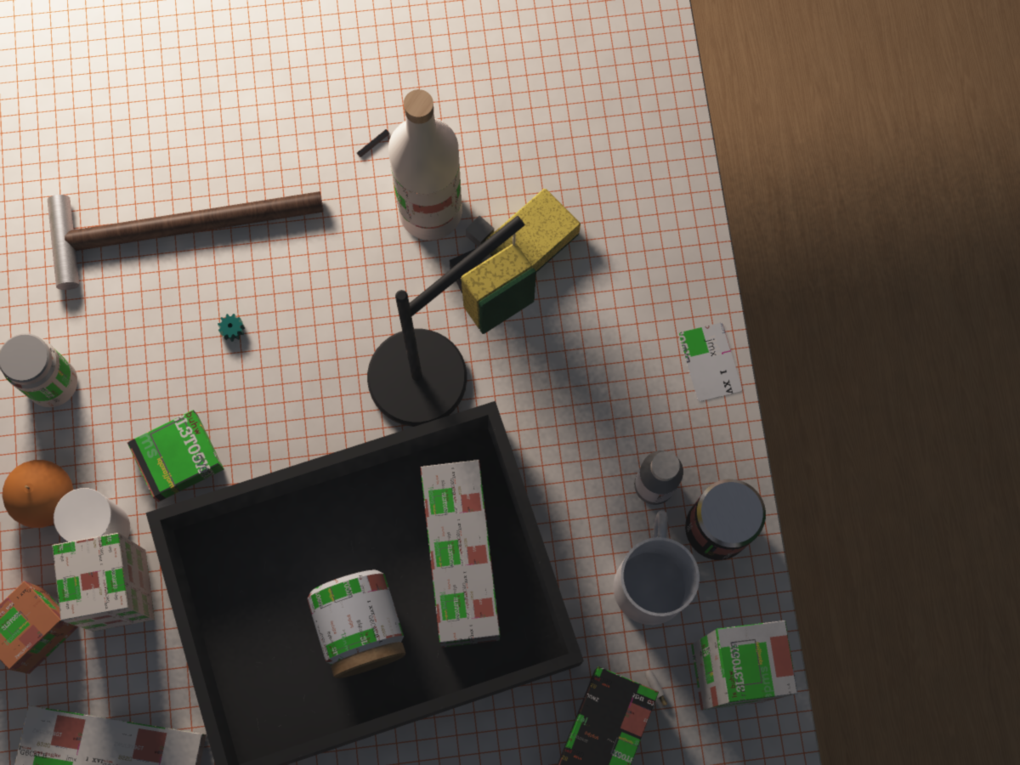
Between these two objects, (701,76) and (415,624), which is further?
(701,76)

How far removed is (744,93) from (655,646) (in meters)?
1.226

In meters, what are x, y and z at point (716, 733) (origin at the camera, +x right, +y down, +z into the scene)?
(0.228, 0.386, 1.661)

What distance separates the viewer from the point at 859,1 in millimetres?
2634

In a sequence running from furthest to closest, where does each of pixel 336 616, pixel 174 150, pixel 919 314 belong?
pixel 919 314 → pixel 174 150 → pixel 336 616

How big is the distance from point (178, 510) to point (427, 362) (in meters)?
0.329

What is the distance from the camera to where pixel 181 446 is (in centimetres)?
170.3

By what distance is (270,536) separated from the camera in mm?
1706

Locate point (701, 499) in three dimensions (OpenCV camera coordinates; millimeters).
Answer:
(205, 125, 1615)

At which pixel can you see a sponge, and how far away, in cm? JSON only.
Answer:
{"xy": [542, 229], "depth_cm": 176.8}

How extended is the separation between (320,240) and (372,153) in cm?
12.6

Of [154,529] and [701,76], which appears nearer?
[154,529]

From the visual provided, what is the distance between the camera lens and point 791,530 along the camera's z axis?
7.879 ft

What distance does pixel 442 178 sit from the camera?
162.6 cm

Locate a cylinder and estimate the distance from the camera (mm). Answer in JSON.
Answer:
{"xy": [88, 516], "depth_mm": 1622}

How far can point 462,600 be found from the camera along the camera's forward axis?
1.623 metres

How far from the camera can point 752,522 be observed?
1608 millimetres

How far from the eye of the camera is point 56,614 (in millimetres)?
1612

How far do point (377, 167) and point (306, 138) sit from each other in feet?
0.311
